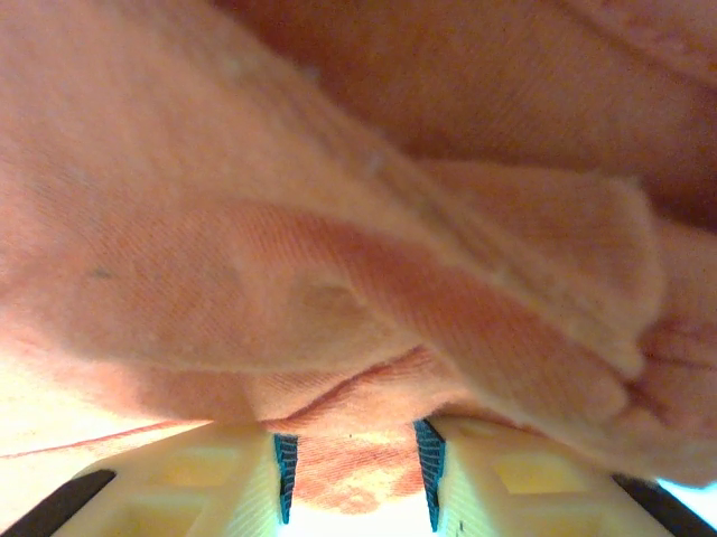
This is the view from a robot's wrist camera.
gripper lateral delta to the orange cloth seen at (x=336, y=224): left: 0.4 cm
